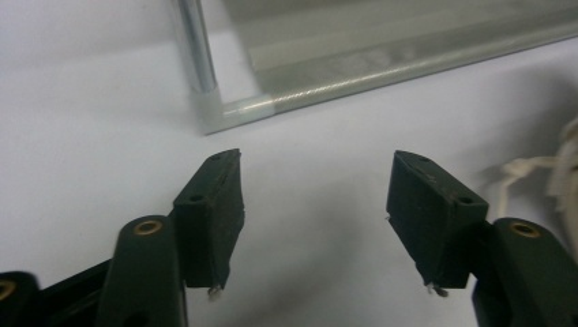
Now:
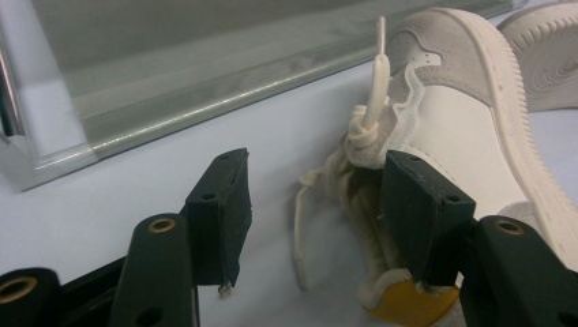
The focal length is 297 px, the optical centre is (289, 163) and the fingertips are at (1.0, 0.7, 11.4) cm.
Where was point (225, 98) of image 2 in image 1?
[401, 66]
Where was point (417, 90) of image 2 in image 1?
out of view
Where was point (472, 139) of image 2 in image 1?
out of view
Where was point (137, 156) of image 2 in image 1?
[312, 114]
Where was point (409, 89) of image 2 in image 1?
out of view
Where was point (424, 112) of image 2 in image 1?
out of view
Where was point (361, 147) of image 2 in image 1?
out of view
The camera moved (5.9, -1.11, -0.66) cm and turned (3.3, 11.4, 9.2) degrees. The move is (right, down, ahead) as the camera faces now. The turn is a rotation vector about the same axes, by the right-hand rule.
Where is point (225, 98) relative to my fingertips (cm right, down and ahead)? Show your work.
In image 1: (401, 66)
Lens distortion: small
Corrected for the turn = (401, 66) rotated by (-3.3, -11.4, -9.2) degrees = (322, 78)
Parallax in x = 322 - 225 = 97 px
Pixels from centre = 322 - 289 = 33 px
Depth = (focal length * move right - pixels from centre * move ahead) / parallax = (297 * 5.9 - 33 * (-0.66)) / 97 = (1752.3 - (-21.78)) / 97 = 1774.08 / 97 = 18.3 cm
Right of the camera = (x - centre x) * depth / focal length = (225 - 289) * 18.3 / 297 = -3.9 cm
Down from the camera = (y - centre y) * depth / focal length = (98 - 163) * 18.3 / 297 = -4.0 cm
From the fingertips = (right, down, depth) - fingertips = (-3.9, -4.0, 18.3) - (1.0, 0.7, 11.4) = (-4.9, -4.7, 6.9) cm
Between the fingers? no
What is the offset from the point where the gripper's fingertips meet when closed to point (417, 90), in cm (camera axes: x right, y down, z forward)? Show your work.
In image 1: out of view, so can't triangulate
Depth by eye ≈ 12.5 cm
Right of the camera = (x - centre x) * depth / focal length = (417 - 289) * 12.5 / 297 = 5.4 cm
Down from the camera = (y - centre y) * depth / focal length = (90 - 163) * 12.5 / 297 = -3.1 cm
From the fingertips = (right, down, depth) - fingertips = (5.4, -3.1, 12.5) - (1.0, 0.7, 11.4) = (4.4, -3.8, 1.1) cm
Between the fingers? no
